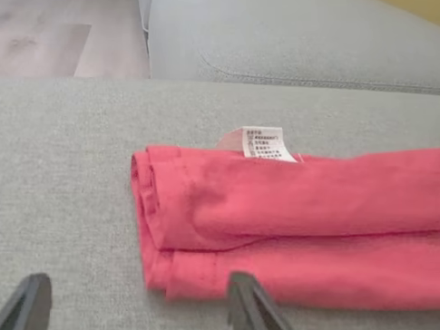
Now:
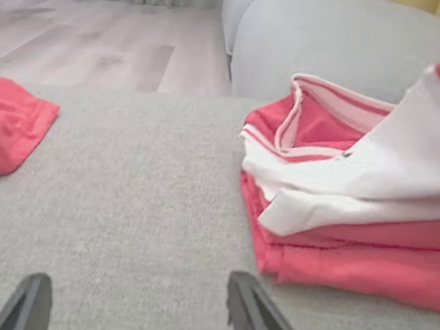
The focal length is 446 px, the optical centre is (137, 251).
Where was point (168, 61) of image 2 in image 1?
[85, 40]
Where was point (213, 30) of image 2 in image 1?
[130, 7]
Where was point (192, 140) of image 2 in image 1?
[80, 132]
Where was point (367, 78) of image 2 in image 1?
[275, 52]
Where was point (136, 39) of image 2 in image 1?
[50, 19]
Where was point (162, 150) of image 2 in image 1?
[44, 146]
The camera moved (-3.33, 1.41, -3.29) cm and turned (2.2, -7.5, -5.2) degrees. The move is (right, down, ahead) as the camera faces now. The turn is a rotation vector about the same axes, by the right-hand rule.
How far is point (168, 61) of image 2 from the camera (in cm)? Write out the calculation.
In image 1: (85, 40)
Lens distortion: small
Without the rotation = (85, 40) rotated by (-2.2, 7.5, 5.2) degrees = (162, 60)
Disparity in x = 162 - 168 = -6 px, too small to triangulate
Depth ≈ 200.5 cm
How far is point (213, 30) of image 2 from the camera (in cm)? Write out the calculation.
In image 1: (130, 7)
Lens distortion: small
Without the rotation = (130, 7) rotated by (-2.2, 7.5, 5.2) degrees = (209, 30)
Disparity in x = 209 - 213 = -4 px, too small to triangulate
Depth ≈ 265.4 cm
